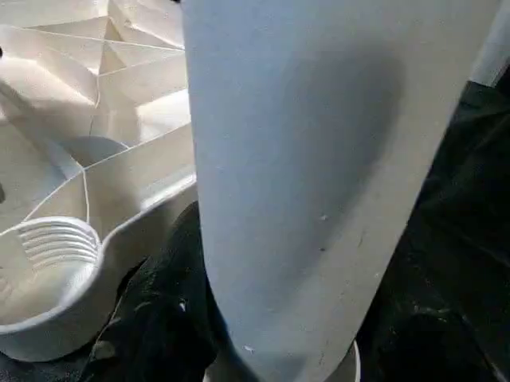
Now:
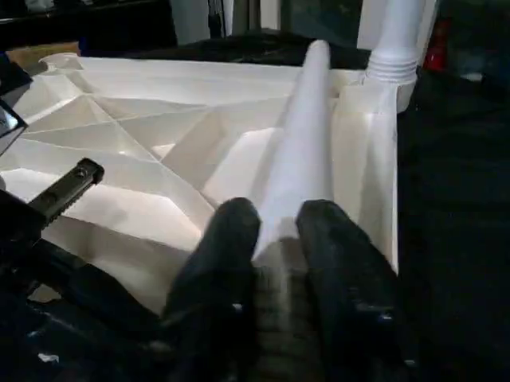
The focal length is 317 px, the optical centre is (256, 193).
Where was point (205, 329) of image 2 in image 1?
on the gripper
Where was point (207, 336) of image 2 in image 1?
on the gripper
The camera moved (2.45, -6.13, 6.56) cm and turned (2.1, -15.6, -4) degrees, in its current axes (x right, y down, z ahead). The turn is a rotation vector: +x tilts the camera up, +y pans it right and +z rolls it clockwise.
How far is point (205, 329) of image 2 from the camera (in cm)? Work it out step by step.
Same point in image 1: it moves with the camera, so can't triangulate
Depth by eye: about 6.3 cm
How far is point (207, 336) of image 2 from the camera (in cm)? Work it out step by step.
Same point in image 1: it moves with the camera, so can't triangulate
Depth by eye: about 6.2 cm
